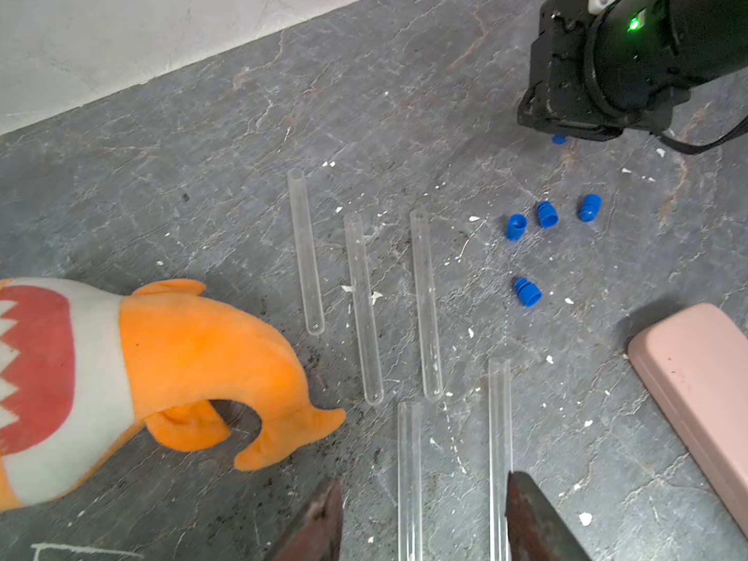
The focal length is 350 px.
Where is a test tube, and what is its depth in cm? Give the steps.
Pixel: (352, 220)
Opposite edges: (352, 214), (375, 405)
Size in the image = √((375 − 352)² + (405 − 214)²) = 192 px
True size ≈ 15.9 cm
Depth = focal length × true size / size in the image = 350 × 15.9 / 192 = 29.0 cm
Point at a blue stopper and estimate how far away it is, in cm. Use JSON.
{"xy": [530, 295], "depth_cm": 27.5}
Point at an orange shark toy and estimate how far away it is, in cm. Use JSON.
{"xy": [56, 364], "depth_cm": 18.0}
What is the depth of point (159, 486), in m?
0.230
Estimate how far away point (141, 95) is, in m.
0.378
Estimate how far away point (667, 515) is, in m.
0.226
